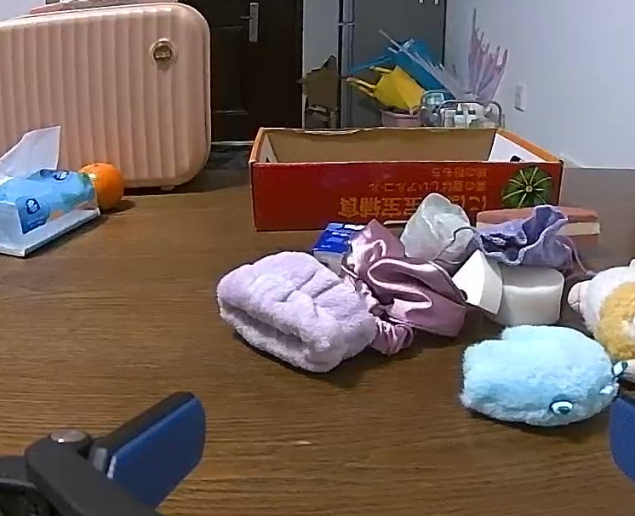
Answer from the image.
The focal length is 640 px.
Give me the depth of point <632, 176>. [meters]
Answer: 0.890m
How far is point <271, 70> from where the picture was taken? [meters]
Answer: 4.950m
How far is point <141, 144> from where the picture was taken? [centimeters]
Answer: 76.7cm
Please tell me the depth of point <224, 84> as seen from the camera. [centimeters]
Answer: 497.9cm
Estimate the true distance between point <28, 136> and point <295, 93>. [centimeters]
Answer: 456.4cm
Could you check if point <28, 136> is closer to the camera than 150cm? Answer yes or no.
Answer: yes
